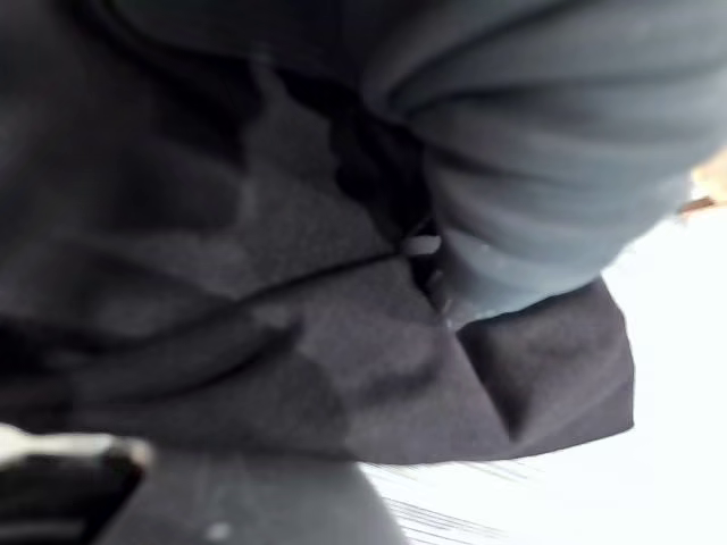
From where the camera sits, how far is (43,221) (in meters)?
0.092

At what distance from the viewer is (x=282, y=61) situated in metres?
0.109

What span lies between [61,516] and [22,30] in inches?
5.07

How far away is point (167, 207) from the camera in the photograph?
9.8cm

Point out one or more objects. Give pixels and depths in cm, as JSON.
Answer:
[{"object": "black cloth", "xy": [284, 342], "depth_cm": 9.8}]

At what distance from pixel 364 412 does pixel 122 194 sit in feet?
0.304

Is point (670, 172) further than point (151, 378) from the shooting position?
No

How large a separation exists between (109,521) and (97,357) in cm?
4.0

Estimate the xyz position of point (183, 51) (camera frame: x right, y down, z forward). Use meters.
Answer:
(-0.057, -0.070, 0.104)

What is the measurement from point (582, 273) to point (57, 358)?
0.459 feet

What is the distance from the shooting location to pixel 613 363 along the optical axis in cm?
12.0

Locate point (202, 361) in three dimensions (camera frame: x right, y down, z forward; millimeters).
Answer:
(-47, 22, 95)

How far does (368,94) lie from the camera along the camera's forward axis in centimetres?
7.6

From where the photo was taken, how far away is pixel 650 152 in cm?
6.1

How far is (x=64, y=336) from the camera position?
0.092 metres

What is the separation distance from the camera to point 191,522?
3.16 inches

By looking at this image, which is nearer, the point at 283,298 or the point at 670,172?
the point at 670,172
